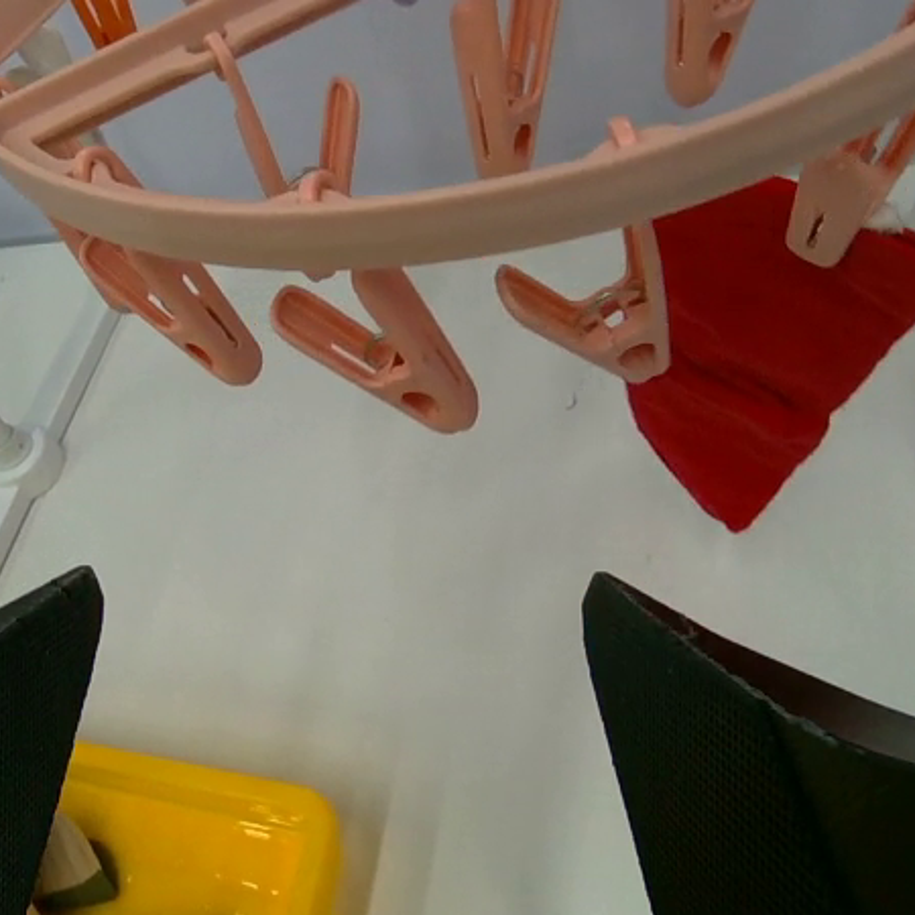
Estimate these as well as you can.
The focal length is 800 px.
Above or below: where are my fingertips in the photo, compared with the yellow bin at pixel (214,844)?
above
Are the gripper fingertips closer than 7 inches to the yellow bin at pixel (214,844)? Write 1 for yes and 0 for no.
0
